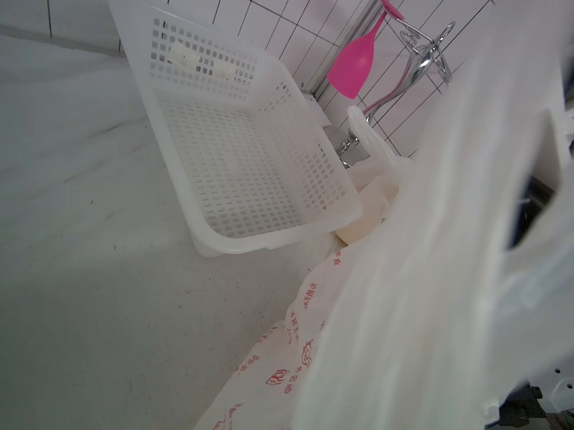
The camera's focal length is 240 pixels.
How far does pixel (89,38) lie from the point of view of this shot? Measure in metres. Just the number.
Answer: 0.400
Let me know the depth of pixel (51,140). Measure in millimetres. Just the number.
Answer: 299
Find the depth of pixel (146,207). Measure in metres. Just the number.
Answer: 0.313
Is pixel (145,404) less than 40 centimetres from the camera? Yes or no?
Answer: yes
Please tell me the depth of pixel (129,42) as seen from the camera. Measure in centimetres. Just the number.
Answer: 29.0
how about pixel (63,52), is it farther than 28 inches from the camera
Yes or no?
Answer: no
